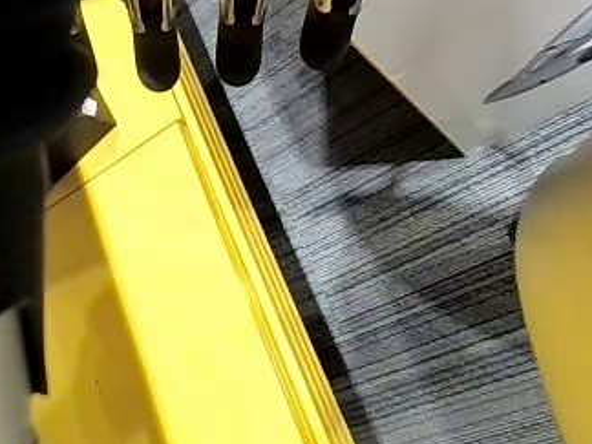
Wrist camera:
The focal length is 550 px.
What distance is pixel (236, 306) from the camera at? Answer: 37.8 cm
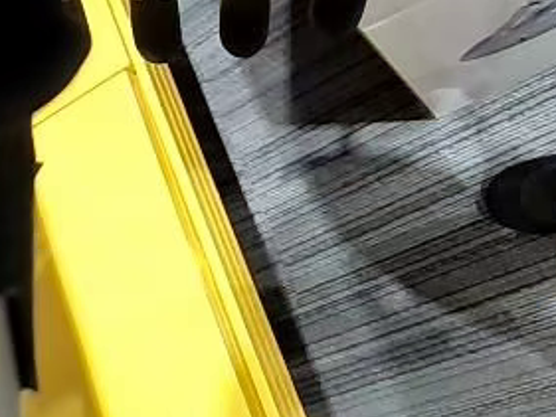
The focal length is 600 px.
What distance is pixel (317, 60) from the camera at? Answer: 54.9 cm
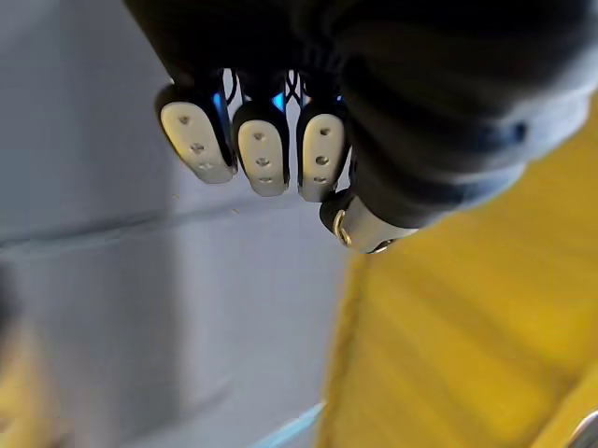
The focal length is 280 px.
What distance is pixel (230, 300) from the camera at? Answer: 74.7 cm
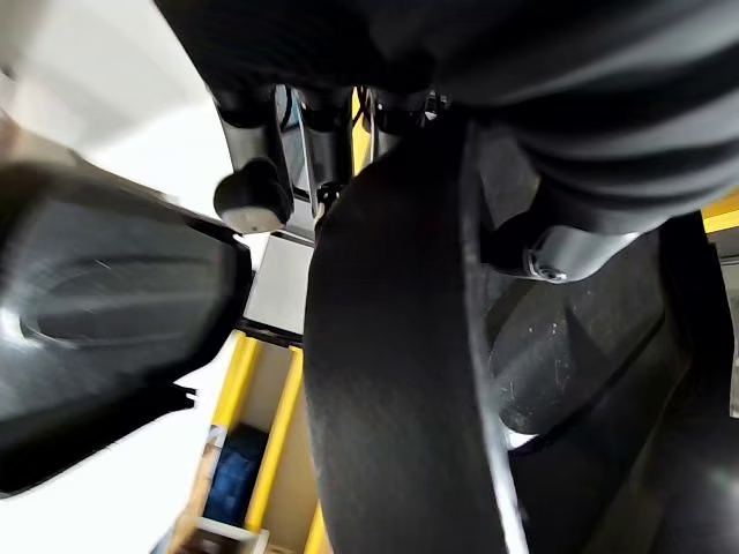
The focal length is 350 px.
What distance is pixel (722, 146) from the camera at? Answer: 4.5 cm
